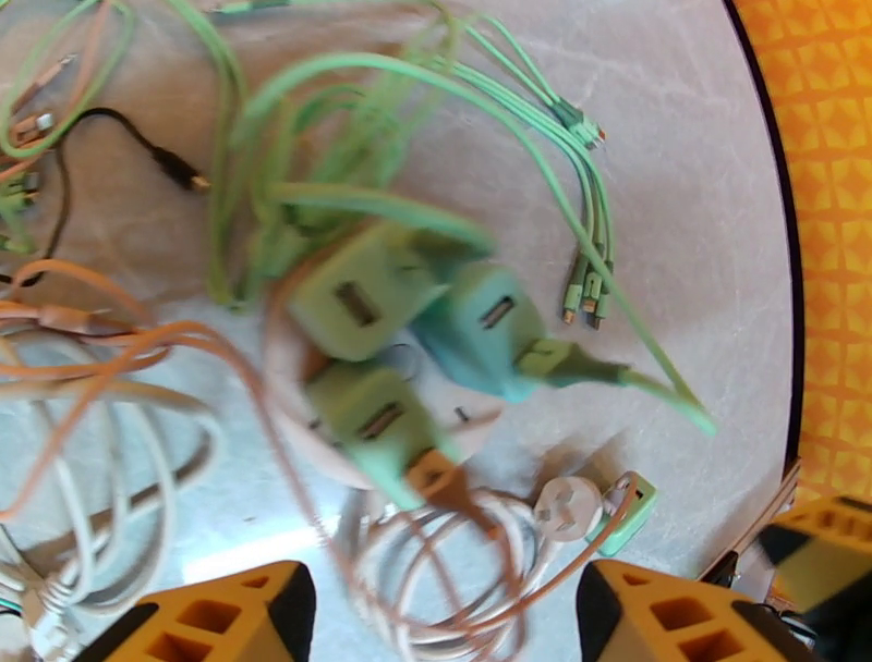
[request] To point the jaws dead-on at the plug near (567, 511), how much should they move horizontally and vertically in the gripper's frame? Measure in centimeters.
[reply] Right by 6.6 centimeters; down by 9.6 centimeters
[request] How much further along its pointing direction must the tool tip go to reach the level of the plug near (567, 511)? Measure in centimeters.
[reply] Around 10.3 centimeters
